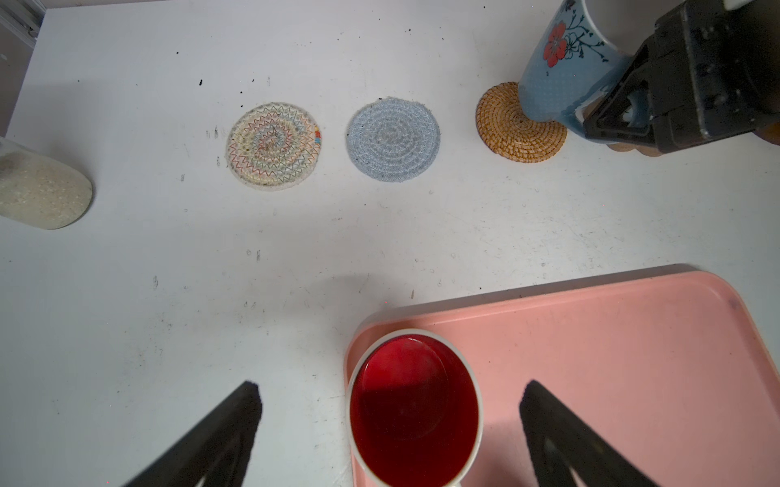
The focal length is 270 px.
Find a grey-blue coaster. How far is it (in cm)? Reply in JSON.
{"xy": [394, 136], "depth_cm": 31.4}
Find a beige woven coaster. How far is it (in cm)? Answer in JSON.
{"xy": [521, 139], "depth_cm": 31.8}
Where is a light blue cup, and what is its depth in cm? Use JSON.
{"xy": [581, 58], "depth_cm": 21.2}
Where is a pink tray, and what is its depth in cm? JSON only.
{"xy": [648, 354], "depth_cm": 25.5}
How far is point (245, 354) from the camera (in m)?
0.249
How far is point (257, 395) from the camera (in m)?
0.098
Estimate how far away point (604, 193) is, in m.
0.306
